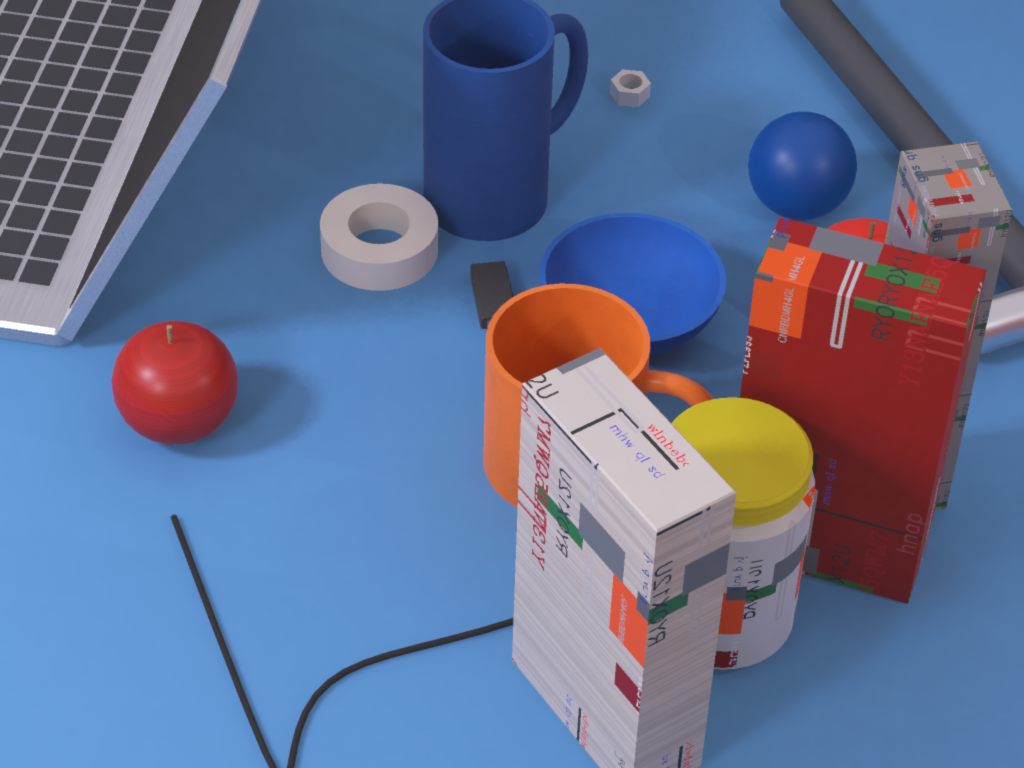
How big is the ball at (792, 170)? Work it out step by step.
Actual size ≈ 5.5 cm
Edge pixels: (754, 189), (850, 142)
Size in pixels = √((850 - 754)² + (189 - 142)²) = 107 px
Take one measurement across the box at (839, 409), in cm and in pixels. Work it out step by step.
Actual size ≈ 9.2 cm
Edge pixels: (741, 388), (950, 433)
Size in pixels = √((950 - 741)² + (433 - 388)²) = 214 px
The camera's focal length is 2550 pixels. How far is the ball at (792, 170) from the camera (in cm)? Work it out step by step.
Distance = focal length × actual size / size in pixels = 2550 × 5.5 / 107 = 131.1 cm
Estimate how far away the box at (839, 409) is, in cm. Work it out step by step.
Distance = focal length × actual size / size in pixels = 2550 × 9.2 / 214 = 109.6 cm
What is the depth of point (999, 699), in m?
1.133
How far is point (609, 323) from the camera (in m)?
1.199
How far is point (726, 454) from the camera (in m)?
1.078
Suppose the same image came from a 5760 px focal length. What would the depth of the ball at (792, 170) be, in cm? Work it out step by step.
Distance = focal length × actual size / size in pixels = 5760 × 5.5 / 107 = 296.1 cm
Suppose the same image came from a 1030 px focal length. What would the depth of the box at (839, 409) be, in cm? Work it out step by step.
Distance = focal length × actual size / size in pixels = 1030 × 9.2 / 214 = 44.3 cm
